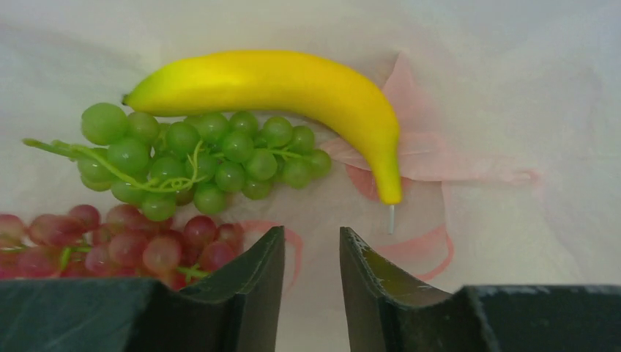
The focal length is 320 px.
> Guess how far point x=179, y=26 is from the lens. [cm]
Around 24cm.
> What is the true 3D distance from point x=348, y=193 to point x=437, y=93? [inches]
Around 4in.
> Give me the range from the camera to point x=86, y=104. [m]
Around 0.23m.
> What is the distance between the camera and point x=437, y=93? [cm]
Around 22cm.
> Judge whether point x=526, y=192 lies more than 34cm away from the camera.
Nope.
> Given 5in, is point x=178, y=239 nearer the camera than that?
Nope.
